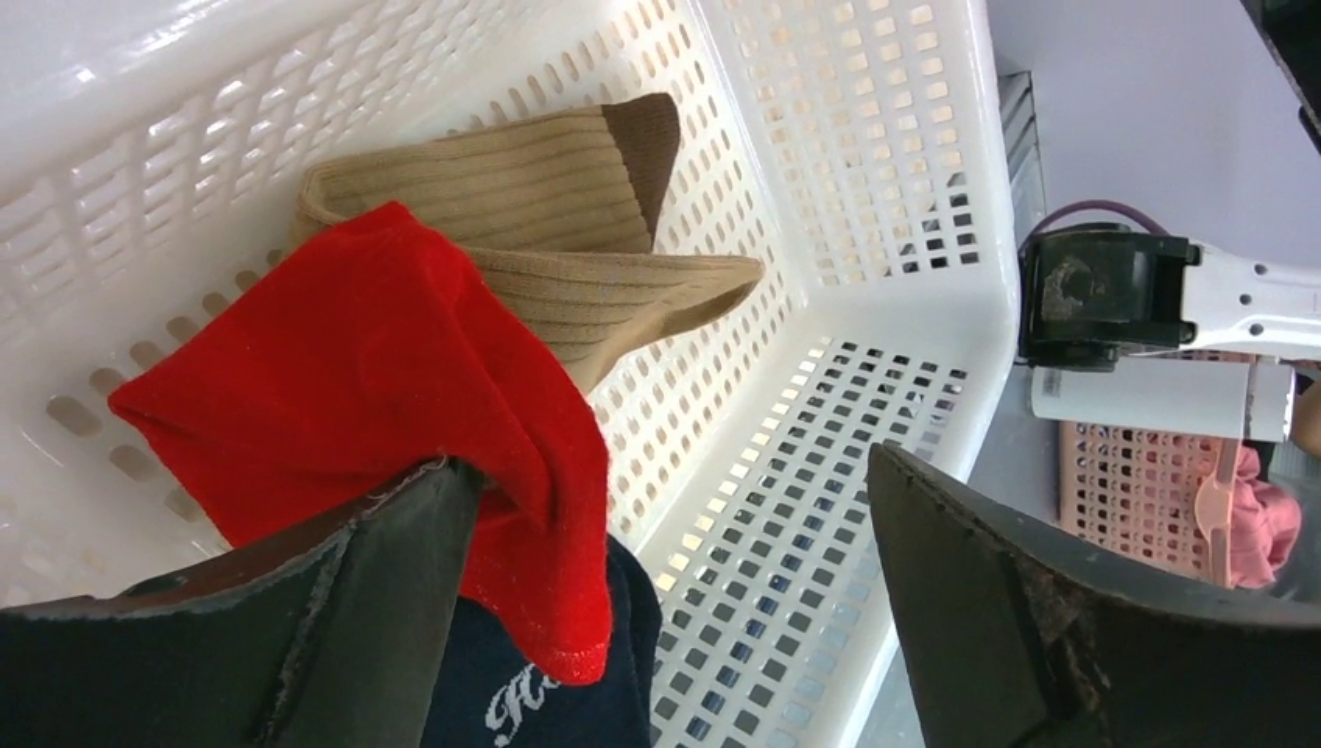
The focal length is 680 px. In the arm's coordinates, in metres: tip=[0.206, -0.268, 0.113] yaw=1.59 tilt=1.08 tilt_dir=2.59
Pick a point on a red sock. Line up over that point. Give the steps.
Red sock: at (376, 374)
Spot straight below the gripper: (456, 425)
Error right in the picture ≈ -0.051 m
Error up in the picture ≈ 0.020 m
Picture right, in the arm's axes = (cos(yaw), sin(yaw)) = (cos(1.59), sin(1.59)) = (-0.019, 1.000)
Picture up, in the arm's axes = (-sin(yaw), cos(yaw)) = (-1.000, -0.019)
Move = error right * picture right + error up * picture up = -0.051 * (-0.019, 1.000) + 0.020 * (-1.000, -0.019) = (-0.019, -0.051) m
New position = tip + move = (0.206, -0.268) + (-0.019, -0.051) = (0.187, -0.319) m
Length of the move = sqrt((-0.019)^2 + (-0.051)^2) = 0.054 m
Lined up already (within 0.02 m)? 0.054 >= 0.02, so no
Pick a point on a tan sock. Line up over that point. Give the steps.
Tan sock: at (530, 203)
Spot straight below the gripper: (456, 425)
Error right in the picture ≈ 0.016 m
Error up in the picture ≈ 0.072 m
Picture right, in the arm's axes = (cos(yaw), sin(yaw)) = (cos(1.59), sin(1.59)) = (-0.019, 1.000)
Picture up, in the arm's axes = (-sin(yaw), cos(yaw)) = (-1.000, -0.019)
Move = error right * picture right + error up * picture up = 0.016 * (-0.019, 1.000) + 0.072 * (-1.000, -0.019) = (-0.072, 0.015) m
New position = tip + move = (0.206, -0.268) + (-0.072, 0.015) = (0.134, -0.253) m
Length of the move = sqrt((-0.072)^2 + 0.015^2) = 0.074 m
Lined up already (within 0.02 m)? 0.074 >= 0.02, so no
